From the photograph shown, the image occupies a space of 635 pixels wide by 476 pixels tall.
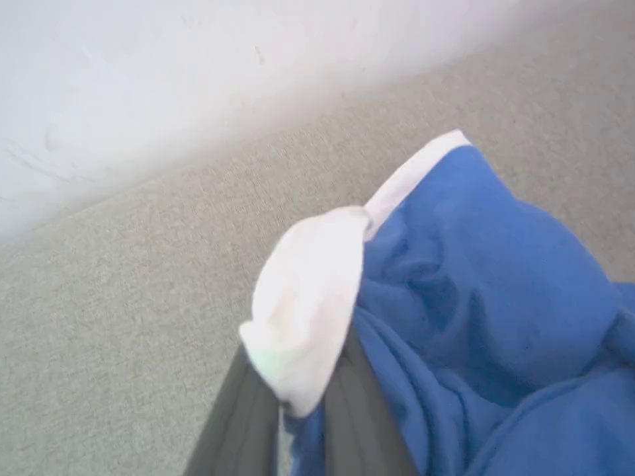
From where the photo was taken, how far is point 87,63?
26.8 cm

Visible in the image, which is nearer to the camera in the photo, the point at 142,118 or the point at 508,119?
the point at 508,119

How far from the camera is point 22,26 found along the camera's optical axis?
22.6 centimetres

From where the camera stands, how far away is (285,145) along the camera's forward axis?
0.272 meters

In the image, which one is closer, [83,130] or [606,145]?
[606,145]

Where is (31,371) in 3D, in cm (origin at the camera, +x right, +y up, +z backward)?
(-18.3, -8.6, -19.9)

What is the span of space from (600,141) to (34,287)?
0.435 m

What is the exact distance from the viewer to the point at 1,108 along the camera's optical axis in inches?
10.73

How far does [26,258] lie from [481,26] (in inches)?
20.76

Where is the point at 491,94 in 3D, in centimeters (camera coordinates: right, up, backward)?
(14.9, 12.3, -27.5)

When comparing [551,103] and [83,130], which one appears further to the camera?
[83,130]

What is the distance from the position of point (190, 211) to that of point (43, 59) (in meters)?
0.184

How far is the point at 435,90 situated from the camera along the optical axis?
287 mm

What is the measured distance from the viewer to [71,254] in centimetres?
24.1

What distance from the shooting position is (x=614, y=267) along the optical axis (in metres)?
0.193

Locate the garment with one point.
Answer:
(487,277)

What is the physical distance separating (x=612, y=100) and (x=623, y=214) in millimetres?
118

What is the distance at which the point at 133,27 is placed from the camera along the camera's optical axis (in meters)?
0.256
